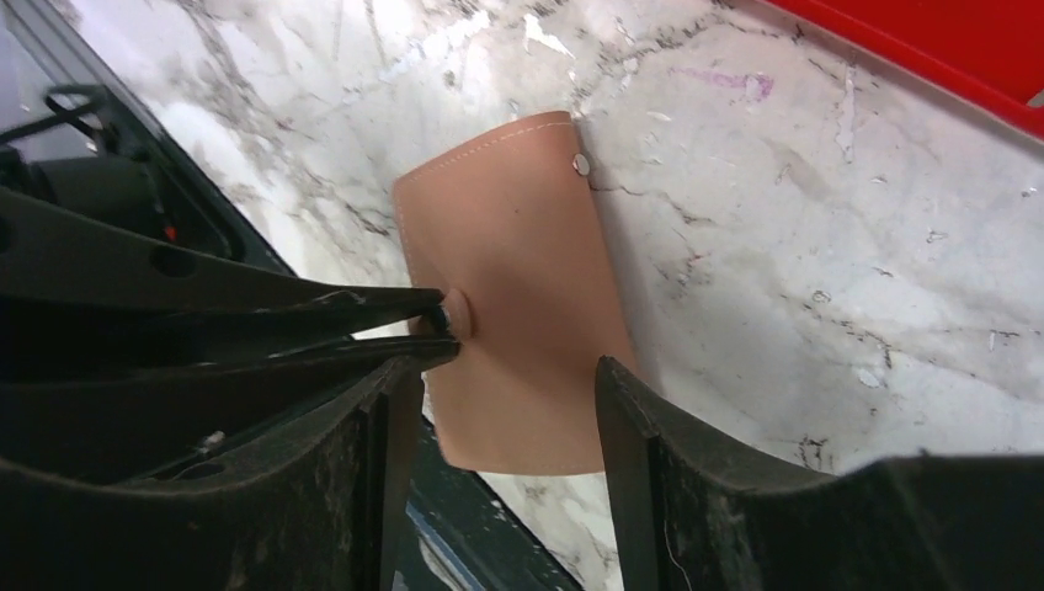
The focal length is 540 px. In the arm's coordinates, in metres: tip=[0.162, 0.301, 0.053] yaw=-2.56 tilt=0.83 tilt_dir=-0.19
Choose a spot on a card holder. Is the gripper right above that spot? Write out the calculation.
Card holder: pixel (530, 283)
Going straight down, the gripper lands at: (544, 345)
Offset right in the image ≈ -0.005 m
Offset up in the image ≈ 0.019 m
Image right, in the arm's axes = (cos(yaw), sin(yaw)) = (cos(-2.56), sin(-2.56)) = (-0.836, -0.549)
Image up, in the arm's axes = (-sin(yaw), cos(yaw)) = (0.549, -0.836)
Move = offset right × image right + offset up × image up = -0.005 × (-0.836, -0.549) + 0.019 × (0.549, -0.836) = (0.015, -0.013) m
New position = tip + move = (0.162, 0.301) + (0.015, -0.013) = (0.177, 0.288) m
Distance to move = √(0.015² + (-0.013)²) = 0.01985 m
Lined up (within 0.02 m)? 0.01985 < 0.02, so yes
